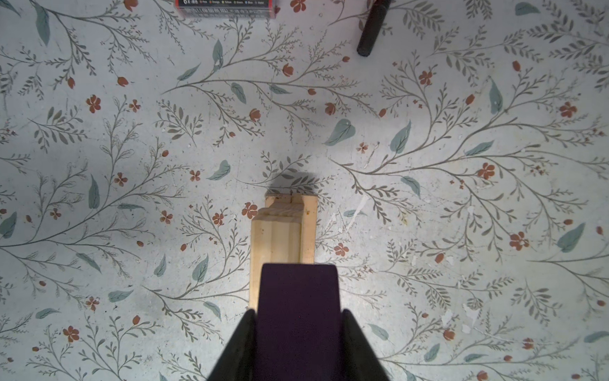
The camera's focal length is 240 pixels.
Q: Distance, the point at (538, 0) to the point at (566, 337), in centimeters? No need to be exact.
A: 32 centimeters
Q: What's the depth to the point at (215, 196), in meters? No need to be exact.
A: 0.25 meters
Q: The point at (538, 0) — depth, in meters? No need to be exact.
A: 0.22 meters
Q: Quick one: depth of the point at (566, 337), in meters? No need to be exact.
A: 0.25 meters
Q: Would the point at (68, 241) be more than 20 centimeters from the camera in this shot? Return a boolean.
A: true
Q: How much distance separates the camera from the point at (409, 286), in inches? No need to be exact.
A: 10 inches
